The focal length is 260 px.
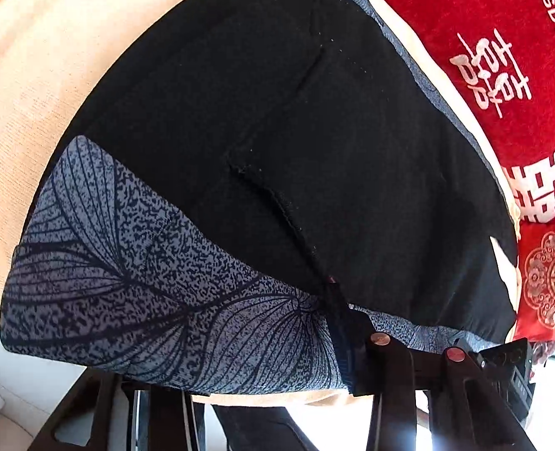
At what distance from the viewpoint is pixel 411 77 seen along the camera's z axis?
0.799ft

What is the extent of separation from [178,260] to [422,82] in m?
0.36

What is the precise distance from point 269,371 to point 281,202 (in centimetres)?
7.3

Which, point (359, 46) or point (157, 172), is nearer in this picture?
point (157, 172)

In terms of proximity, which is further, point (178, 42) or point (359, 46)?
point (359, 46)

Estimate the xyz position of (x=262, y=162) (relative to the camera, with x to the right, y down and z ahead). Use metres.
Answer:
(-0.007, -0.029, 0.116)

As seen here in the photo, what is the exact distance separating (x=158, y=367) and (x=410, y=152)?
0.23 m

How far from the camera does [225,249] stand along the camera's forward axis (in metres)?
0.10

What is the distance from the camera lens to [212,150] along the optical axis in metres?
0.10

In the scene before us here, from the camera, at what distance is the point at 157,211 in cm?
8.6

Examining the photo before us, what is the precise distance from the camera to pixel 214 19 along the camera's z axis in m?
0.11

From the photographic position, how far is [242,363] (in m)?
0.08

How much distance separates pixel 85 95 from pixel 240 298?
11.6 centimetres

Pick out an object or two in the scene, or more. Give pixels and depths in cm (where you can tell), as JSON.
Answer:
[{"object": "cream cloth", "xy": [30, 85]}, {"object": "blue leaf-print waistband", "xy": [155, 293], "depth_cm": 7.4}, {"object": "red blanket", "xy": [509, 43]}]

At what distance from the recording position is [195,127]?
3.95 inches

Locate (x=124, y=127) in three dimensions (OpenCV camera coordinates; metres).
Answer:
(-0.061, -0.039, 0.085)

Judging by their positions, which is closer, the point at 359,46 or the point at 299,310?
the point at 299,310

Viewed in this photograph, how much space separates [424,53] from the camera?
0.30m
